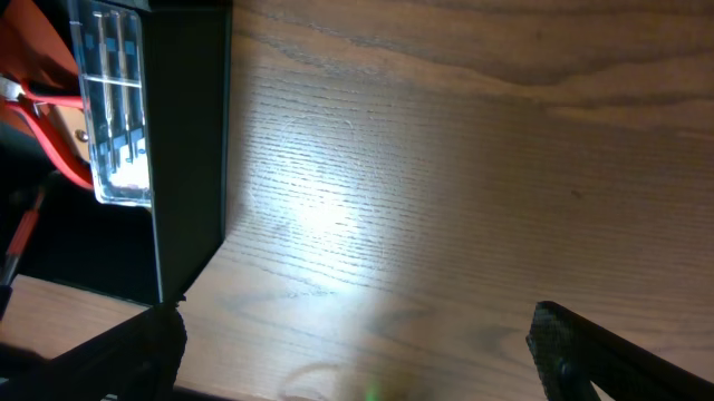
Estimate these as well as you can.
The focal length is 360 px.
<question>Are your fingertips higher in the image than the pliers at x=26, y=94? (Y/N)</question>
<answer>N.</answer>
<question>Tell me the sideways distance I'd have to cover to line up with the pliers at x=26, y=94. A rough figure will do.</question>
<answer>Left 20cm.</answer>
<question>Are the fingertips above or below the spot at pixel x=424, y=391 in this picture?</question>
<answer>Above.</answer>
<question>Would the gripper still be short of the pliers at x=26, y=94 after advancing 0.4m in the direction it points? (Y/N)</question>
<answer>N.</answer>
